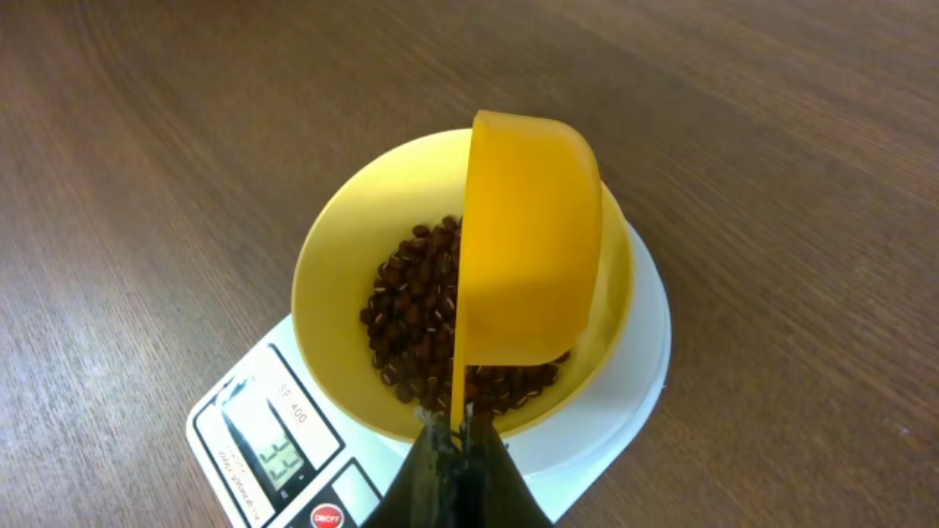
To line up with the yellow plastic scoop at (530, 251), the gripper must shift right.
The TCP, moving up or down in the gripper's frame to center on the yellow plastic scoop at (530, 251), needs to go 2.7 cm up.
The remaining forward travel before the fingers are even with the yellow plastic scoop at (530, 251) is 3.2 cm.
